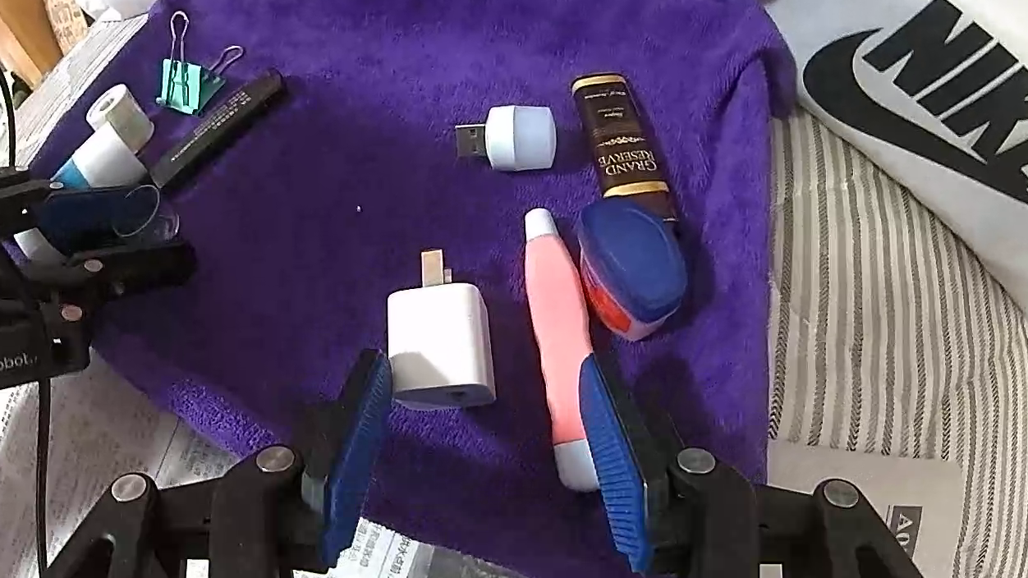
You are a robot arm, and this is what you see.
1. If the arm must stay on the far side of the white charger from the blue-lidded jar, which side of the white charger should it be on, right or left?
Left
2. Measuring in pixels up from the bottom edge of the photo, is the brown bottle seen at (618, 149) at a greater height than the blue-lidded jar?
Yes
3. Imagine looking back at the camera from the far side of the scene. Would the blue-lidded jar be on your left or right compared to the white charger?
Left
4. Which is safer from a crop that removes the bottom part of the photo, the brown bottle seen at (618, 149) or the blue-lidded jar?
The brown bottle
